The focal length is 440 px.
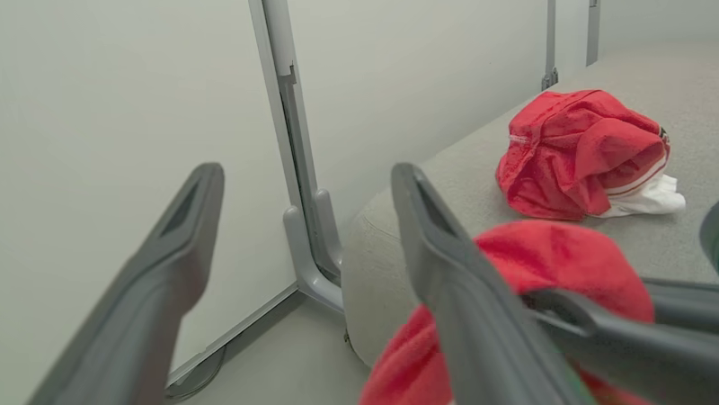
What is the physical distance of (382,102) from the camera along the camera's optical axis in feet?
3.109

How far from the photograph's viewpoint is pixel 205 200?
90 millimetres

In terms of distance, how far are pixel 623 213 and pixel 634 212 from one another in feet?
0.039

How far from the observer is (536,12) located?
53.38 inches

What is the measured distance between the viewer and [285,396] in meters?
0.770

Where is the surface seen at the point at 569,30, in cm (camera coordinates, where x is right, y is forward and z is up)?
(70.4, 145.4, 57.7)

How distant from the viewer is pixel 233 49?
65.8 centimetres

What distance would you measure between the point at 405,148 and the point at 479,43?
38.7 centimetres

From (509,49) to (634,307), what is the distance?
52.66 inches

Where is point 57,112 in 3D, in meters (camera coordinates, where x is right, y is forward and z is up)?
(-0.381, 0.507, 0.112)

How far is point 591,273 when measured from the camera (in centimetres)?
10.5

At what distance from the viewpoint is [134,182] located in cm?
60.5

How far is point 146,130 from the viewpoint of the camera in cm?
59.6

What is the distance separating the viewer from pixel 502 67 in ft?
4.242

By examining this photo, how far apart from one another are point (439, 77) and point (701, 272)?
2.543ft

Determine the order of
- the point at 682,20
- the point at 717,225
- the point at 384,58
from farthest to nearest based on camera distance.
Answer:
1. the point at 682,20
2. the point at 384,58
3. the point at 717,225

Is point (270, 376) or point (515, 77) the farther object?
point (515, 77)

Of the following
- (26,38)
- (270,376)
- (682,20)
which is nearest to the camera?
(26,38)

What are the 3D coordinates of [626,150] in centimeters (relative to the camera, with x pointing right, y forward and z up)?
(24.4, 41.4, 4.8)

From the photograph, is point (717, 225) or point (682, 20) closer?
point (717, 225)

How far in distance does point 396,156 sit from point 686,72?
1.893 ft

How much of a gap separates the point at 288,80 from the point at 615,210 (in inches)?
20.79

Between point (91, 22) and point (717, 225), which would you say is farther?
point (91, 22)
